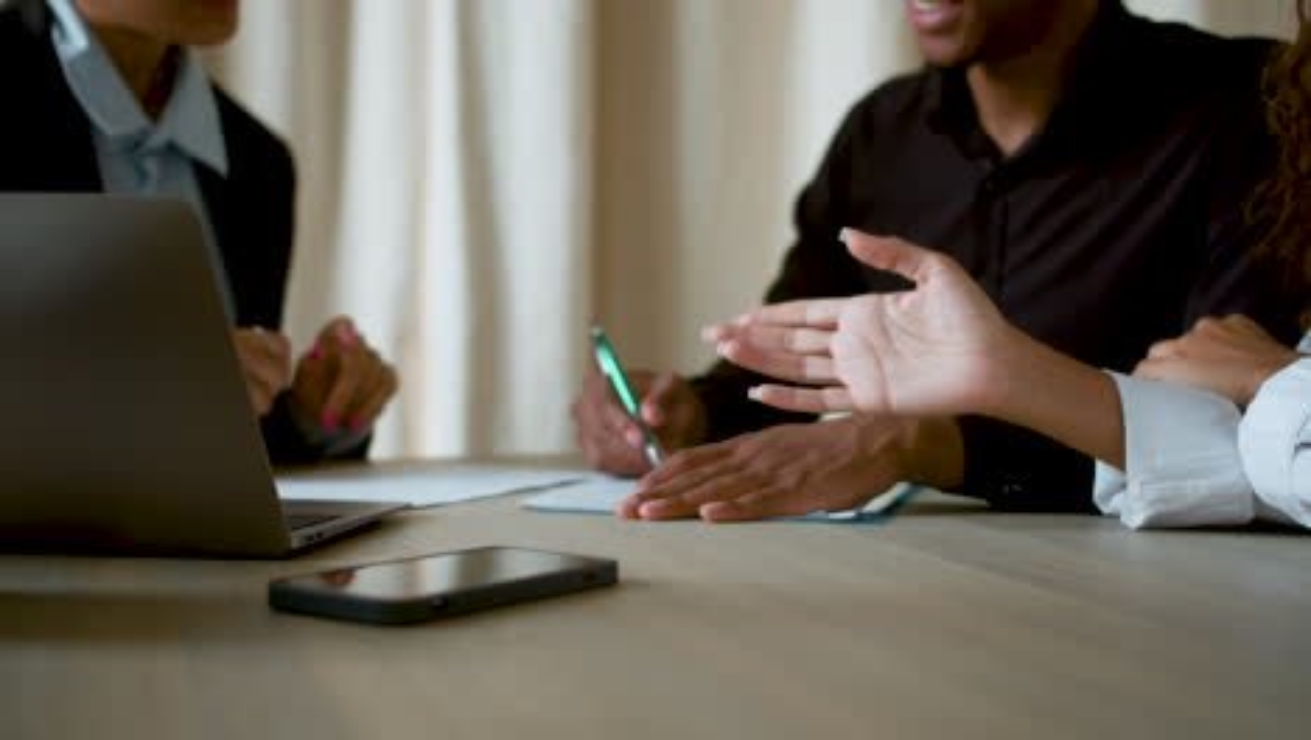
- range the black smartphone @ [441, 584] to the green pen @ [626, 393]: 0.442 metres
- the spot at [1259, 256] depth: 1.422 metres
- camera proximity the green pen @ [626, 393] vs the black smartphone @ [441, 584]: the black smartphone
- the spot at [208, 402]/the spot at [1147, 396] farther from lens: the spot at [1147, 396]
- viewer distance to the spot at [127, 320]: 0.907 metres
- line length the spot at [1259, 256] to the spot at [127, 320]: 0.854 metres
- point-to-point distance the spot at [208, 402]–the spot at [1147, 396]: 0.549 metres
